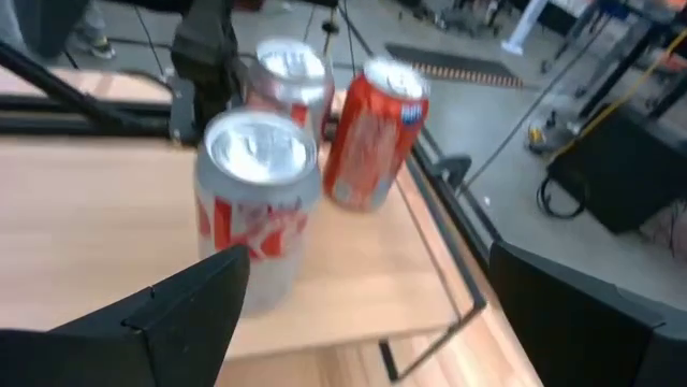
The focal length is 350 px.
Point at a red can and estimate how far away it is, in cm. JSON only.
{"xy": [388, 102], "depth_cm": 25.2}
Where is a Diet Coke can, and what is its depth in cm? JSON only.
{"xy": [259, 181], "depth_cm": 16.3}
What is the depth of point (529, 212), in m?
2.041
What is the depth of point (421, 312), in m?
0.273
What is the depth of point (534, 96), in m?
3.352
